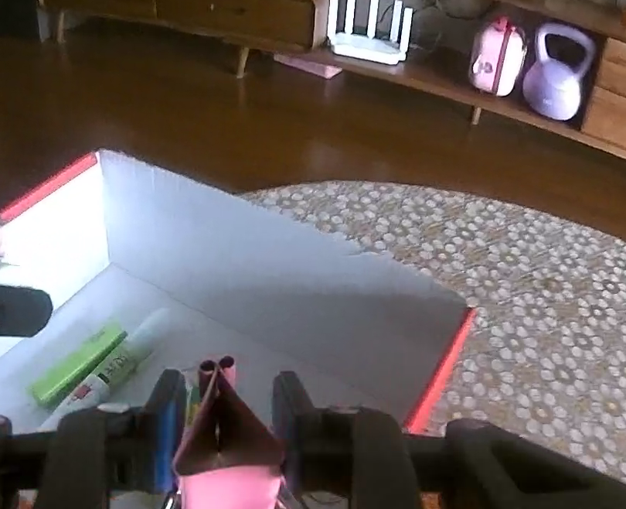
Prompt: Depth order question: does the white tube come after point (513, 166) going away from the camera?
Response: no

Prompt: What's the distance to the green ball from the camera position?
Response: not found

